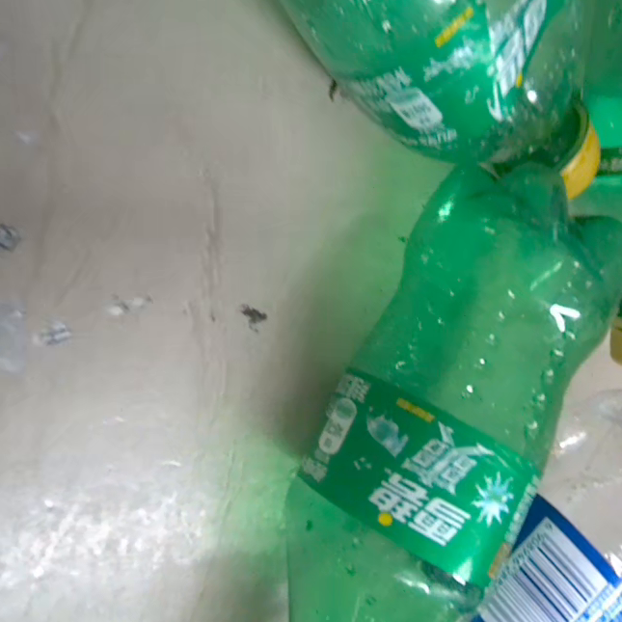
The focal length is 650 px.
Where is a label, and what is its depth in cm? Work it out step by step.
Location: (408, 468)
Edges: (324, 424), (514, 530)
Apparent span = √((514 - 324)² + (530 - 424)²) = 218 px
Physical span ≈ 5.4 cm
Depth = focal length · physical span / apparent span = 650 · 5.4 / 218 = 16.1 cm
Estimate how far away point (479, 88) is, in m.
0.155
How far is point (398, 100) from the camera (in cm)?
16.0
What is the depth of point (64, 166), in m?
0.153
